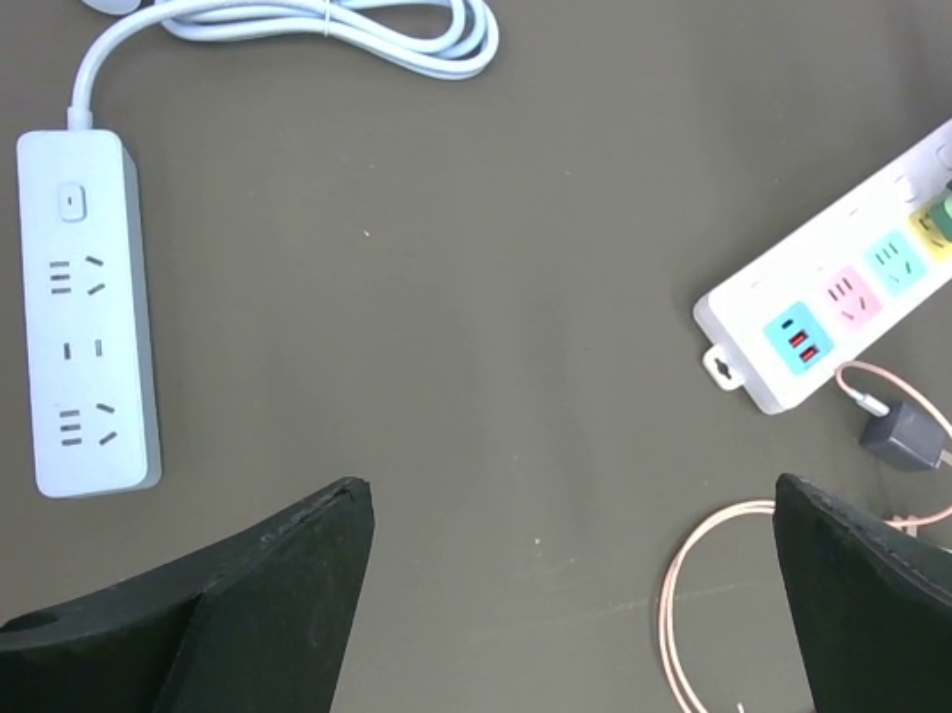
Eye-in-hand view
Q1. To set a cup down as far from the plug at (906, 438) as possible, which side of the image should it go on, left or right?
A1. left

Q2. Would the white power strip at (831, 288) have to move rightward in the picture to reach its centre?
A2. no

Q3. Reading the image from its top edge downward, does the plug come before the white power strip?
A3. no

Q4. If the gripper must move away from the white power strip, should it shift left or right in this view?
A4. left

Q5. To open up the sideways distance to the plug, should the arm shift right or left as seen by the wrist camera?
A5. left

